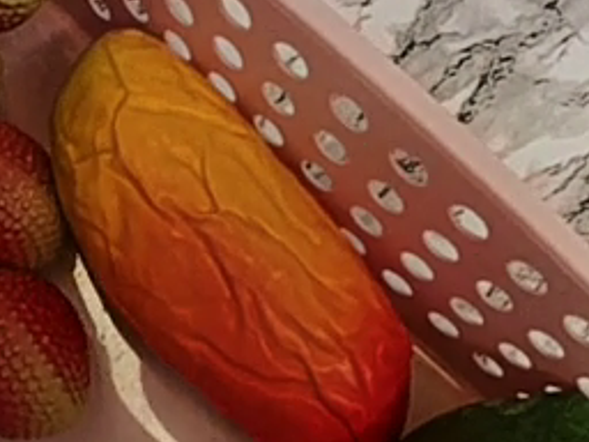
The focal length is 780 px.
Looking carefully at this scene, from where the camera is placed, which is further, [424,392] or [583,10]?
[583,10]

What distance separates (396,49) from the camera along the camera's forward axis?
227mm

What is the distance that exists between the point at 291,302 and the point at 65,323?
5.0cm

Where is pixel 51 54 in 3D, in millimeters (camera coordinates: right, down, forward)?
(-68, -47, 208)

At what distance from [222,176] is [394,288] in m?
0.05

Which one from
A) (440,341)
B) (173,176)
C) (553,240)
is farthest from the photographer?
(440,341)

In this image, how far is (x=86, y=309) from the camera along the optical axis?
0.19m

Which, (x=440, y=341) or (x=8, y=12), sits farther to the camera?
(x=440, y=341)

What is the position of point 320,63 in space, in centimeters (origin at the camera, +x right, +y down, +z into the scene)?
(0.4, -2.8, 13.6)

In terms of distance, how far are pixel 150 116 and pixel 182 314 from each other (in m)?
0.04

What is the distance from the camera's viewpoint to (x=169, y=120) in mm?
158

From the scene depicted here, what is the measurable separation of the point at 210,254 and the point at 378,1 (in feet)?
0.38

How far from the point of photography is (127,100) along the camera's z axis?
0.518 feet

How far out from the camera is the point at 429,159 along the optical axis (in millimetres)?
133

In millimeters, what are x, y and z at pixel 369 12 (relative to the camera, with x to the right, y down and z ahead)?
(21, -63, 229)

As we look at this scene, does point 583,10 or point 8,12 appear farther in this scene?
point 583,10

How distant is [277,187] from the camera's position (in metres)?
0.16

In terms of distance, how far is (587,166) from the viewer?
0.22 metres

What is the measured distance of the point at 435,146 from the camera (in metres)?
0.13

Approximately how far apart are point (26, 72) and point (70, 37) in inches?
0.62

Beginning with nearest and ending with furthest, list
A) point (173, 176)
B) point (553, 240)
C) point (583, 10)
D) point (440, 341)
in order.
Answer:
point (553, 240) < point (173, 176) < point (440, 341) < point (583, 10)

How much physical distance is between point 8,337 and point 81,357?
0.02 m

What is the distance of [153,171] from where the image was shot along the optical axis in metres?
0.15
